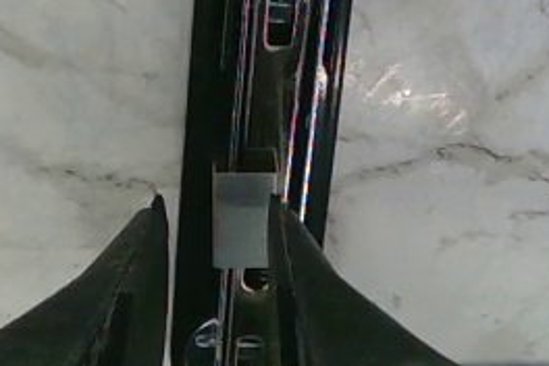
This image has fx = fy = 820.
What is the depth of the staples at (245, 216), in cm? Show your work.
Actual size ≈ 2.0 cm
Opposite edges: (245, 173), (245, 267)
Apparent size = 267 - 173 = 94 px
Distance = focal length * actual size / apparent size = 820 * 2.0 / 94 = 17.4 cm
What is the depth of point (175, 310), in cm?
19.6
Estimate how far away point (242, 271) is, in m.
0.169
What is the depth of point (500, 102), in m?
0.189
